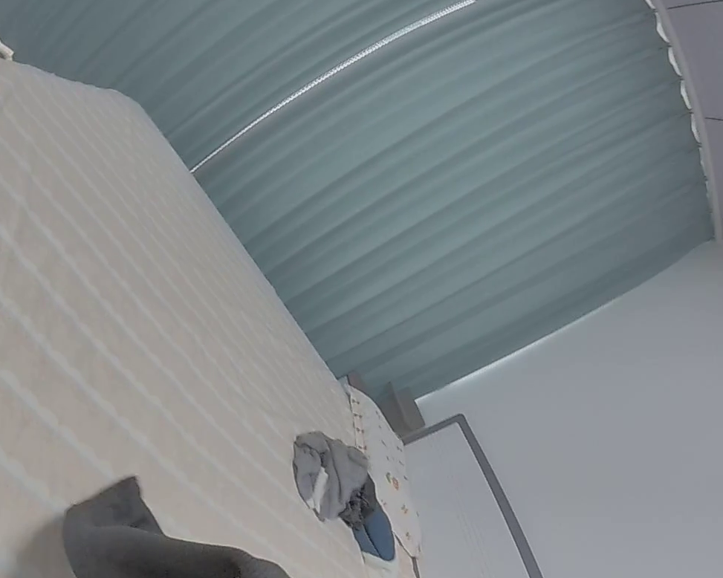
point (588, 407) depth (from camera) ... 1.65 m
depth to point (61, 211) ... 0.50 m
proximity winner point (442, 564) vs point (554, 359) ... point (442, 564)
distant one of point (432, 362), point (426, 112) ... point (432, 362)
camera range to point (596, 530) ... 1.14 m
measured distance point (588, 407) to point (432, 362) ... 0.85 m
